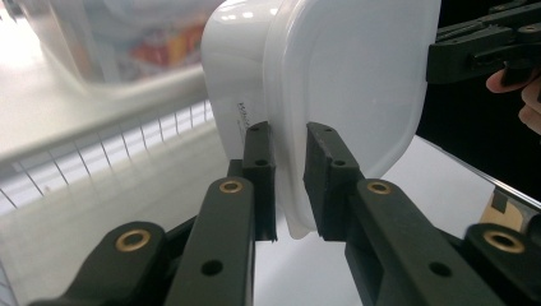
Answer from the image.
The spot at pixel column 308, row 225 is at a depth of 14 cm.
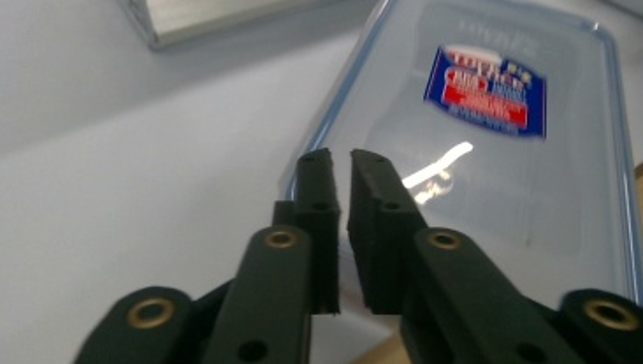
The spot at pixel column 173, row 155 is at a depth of 22 cm.
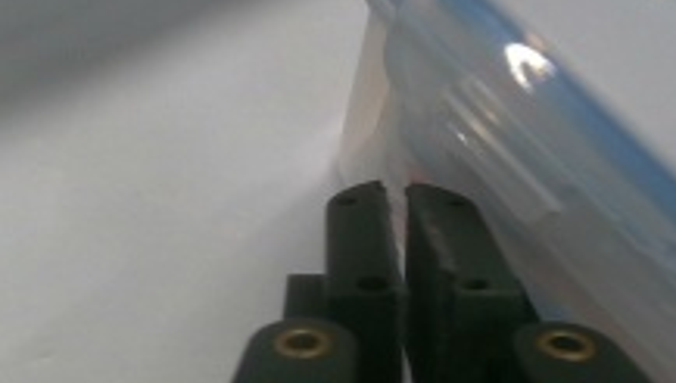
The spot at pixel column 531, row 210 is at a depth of 10 cm.
